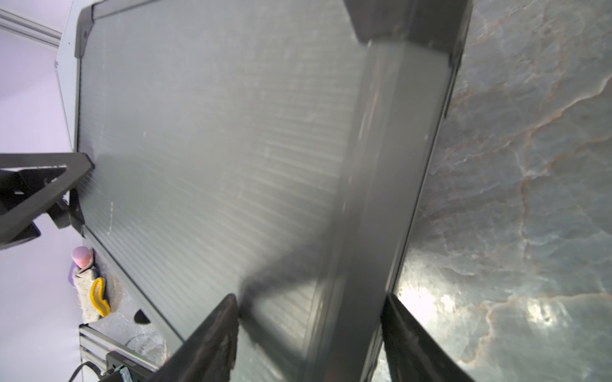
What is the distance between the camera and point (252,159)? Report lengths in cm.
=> 8.4
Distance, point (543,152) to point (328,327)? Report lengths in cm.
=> 14.1
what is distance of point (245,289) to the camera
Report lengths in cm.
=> 8.8
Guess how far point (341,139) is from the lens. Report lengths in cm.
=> 6.3
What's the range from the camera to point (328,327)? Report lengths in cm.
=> 6.8
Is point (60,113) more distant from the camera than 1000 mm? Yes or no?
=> No
